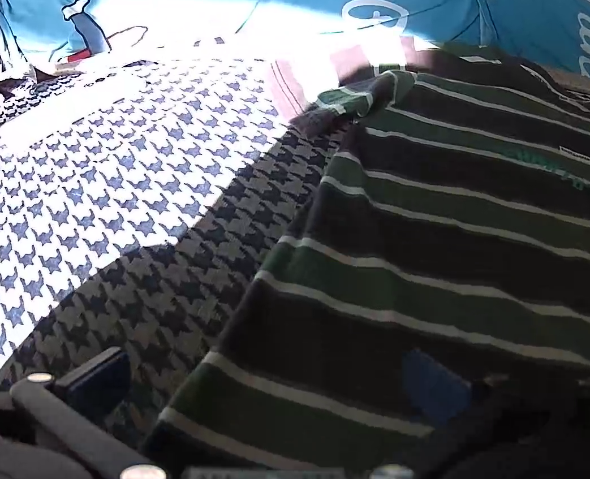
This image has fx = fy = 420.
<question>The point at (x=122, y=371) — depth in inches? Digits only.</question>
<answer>4.9</answer>
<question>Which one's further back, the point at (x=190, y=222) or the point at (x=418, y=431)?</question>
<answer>point at (x=190, y=222)</answer>
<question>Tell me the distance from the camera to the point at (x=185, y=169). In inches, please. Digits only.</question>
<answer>12.0</answer>
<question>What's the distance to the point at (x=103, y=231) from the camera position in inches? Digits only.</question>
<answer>10.2</answer>
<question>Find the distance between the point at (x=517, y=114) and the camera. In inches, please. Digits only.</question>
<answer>13.4</answer>
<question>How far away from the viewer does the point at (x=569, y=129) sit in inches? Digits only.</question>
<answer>12.8</answer>
